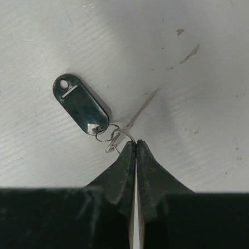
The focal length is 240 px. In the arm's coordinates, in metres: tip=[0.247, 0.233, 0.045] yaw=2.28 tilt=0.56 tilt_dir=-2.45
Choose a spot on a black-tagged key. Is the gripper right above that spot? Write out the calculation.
Black-tagged key: pixel (115, 144)
Where the gripper would land: (136, 128)
Error right in the image: about -0.016 m
Error up in the image: about -0.013 m
Image right, in the arm's axes = (cos(yaw), sin(yaw)) = (cos(2.28), sin(2.28)) = (-0.651, 0.759)
Image up, in the arm's axes = (-sin(yaw), cos(yaw)) = (-0.759, -0.651)
Move = error right * image right + error up * image up = -0.016 * (-0.651, 0.759) + (-0.013) * (-0.759, -0.651) = (0.020, -0.004) m
Target = tip + move = (0.247, 0.233) + (0.020, -0.004) = (0.267, 0.229) m
Distance to move = sqrt(0.020^2 + (-0.004)^2) = 0.02040 m
Lined up (within 0.02 m)? 0.02040 >= 0.02, so no
